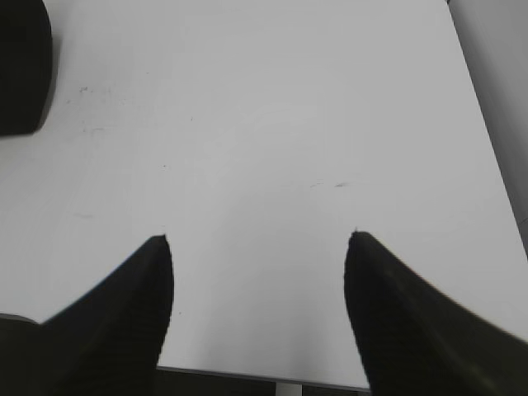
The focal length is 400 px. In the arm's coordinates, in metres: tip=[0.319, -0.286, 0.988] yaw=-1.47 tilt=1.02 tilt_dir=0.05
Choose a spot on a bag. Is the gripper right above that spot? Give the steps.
Bag: pixel (21, 67)
Where the gripper would land: (230, 377)
Error right in the picture ≈ -0.190 m
Error up in the picture ≈ 0.235 m
Picture right, in the arm's axes = (cos(yaw), sin(yaw)) = (cos(-1.47), sin(-1.47)) = (0.101, -0.995)
Picture up, in the arm's axes = (-sin(yaw), cos(yaw)) = (0.995, 0.101)
Move = error right × picture right + error up × picture up = -0.190 × (0.101, -0.995) + 0.235 × (0.995, 0.101) = (0.215, 0.213) m
New position = tip + move = (0.319, -0.286) + (0.215, 0.213) = (0.534, -0.073) m
Distance to move = √(0.215² + 0.213²) = 0.303 m
Lined up (within 0.02 m)? 0.303 ≥ 0.02, so no
